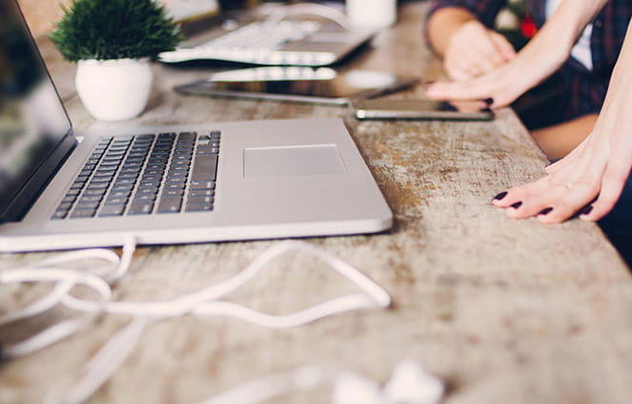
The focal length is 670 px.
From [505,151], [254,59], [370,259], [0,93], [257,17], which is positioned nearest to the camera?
[370,259]

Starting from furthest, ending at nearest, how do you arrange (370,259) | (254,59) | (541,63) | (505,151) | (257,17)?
(257,17) > (254,59) > (541,63) > (505,151) > (370,259)

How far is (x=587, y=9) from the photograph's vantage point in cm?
99

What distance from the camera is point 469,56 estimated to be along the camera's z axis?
1152 mm

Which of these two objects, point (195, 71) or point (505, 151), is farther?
point (195, 71)

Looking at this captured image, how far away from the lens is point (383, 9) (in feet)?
5.77

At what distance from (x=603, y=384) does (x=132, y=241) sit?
1.13 feet

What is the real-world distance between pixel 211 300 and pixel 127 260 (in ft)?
0.28

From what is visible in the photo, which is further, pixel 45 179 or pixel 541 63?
pixel 541 63

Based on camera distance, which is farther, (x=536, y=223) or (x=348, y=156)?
(x=348, y=156)

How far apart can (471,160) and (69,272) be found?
441 millimetres

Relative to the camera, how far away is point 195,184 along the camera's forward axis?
2.00ft

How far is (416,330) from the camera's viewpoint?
1.38ft

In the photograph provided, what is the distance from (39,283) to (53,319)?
56mm

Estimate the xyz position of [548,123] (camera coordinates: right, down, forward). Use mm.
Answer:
(484, -163, 1378)

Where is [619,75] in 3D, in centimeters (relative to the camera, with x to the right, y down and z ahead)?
(31, -13, 68)

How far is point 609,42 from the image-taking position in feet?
3.56

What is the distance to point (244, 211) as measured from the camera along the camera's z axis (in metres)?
0.55

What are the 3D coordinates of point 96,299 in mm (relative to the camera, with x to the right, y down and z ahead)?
(-151, 67, 465)

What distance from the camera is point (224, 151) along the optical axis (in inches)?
27.8

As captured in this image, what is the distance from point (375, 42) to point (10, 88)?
1.00 meters

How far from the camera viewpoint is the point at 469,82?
1033 mm

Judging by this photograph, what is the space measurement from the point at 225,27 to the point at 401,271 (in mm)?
1274
